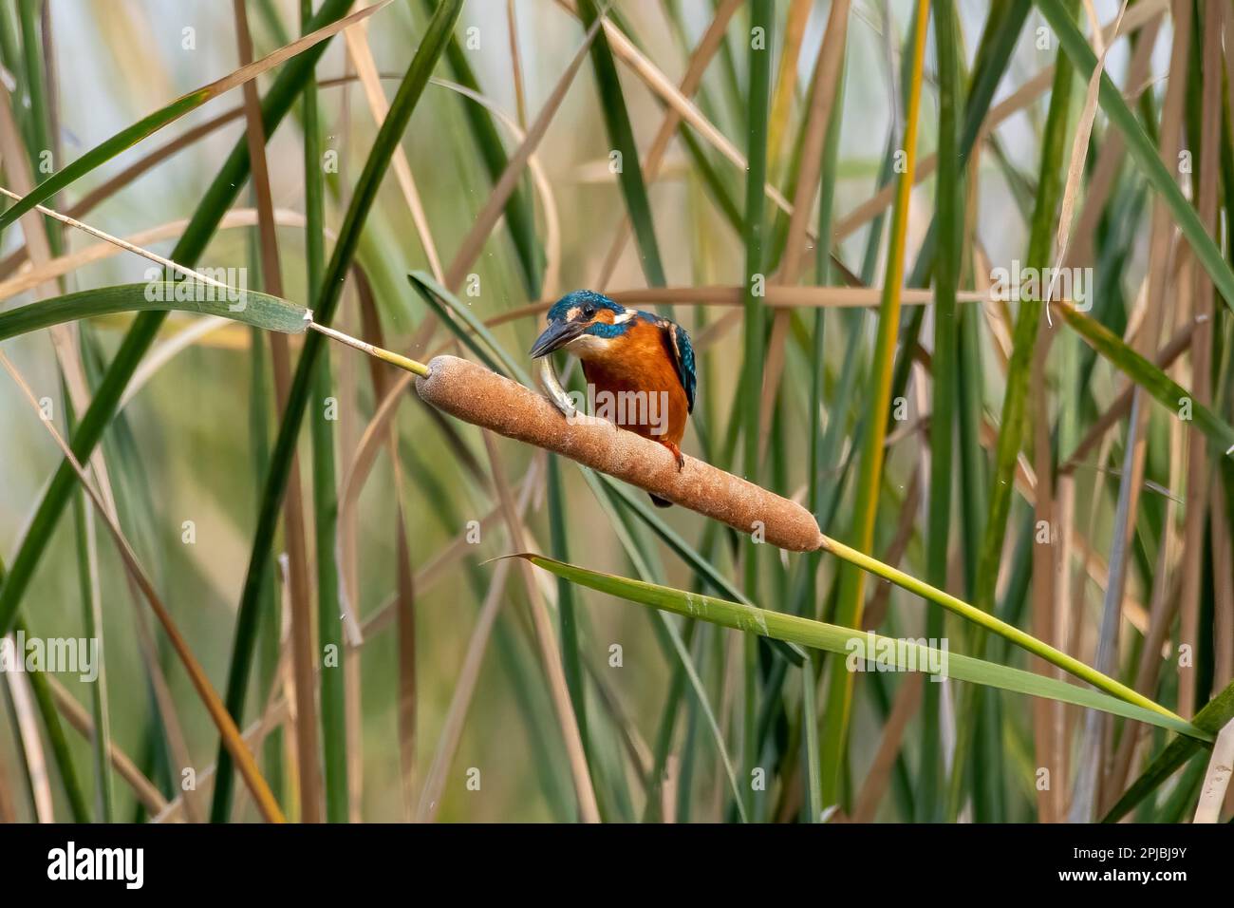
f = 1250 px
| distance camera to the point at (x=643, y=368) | 0.78 m. |
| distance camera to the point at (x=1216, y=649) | 0.80 m. |
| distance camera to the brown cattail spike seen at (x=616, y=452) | 0.53 m. |
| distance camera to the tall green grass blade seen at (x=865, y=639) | 0.54 m. |
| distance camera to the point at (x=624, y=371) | 0.78 m. |
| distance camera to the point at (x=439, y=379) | 0.49 m. |
